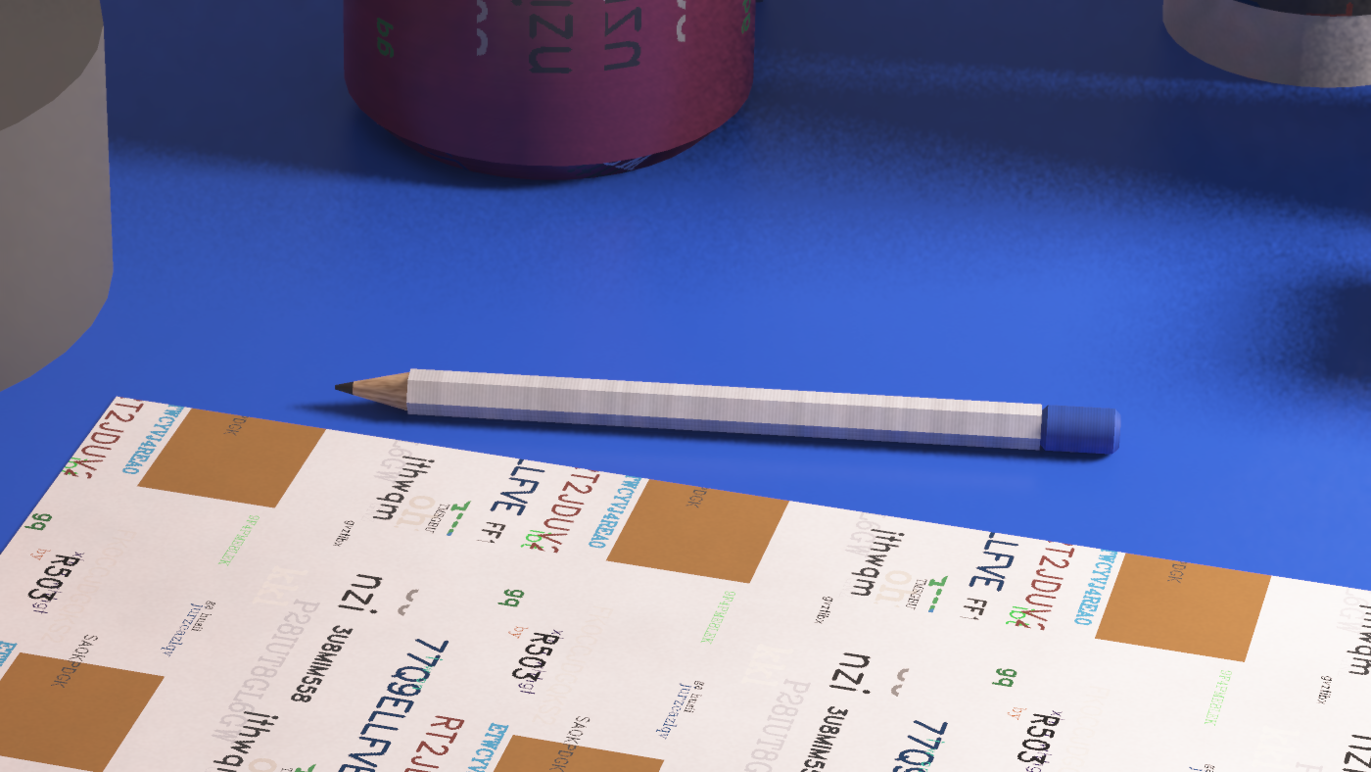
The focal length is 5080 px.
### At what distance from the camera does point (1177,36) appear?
0.978 metres

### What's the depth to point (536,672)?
0.782 metres

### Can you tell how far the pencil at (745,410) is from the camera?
0.843 metres

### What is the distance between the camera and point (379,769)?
0.758 metres

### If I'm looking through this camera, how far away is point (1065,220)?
0.915 metres

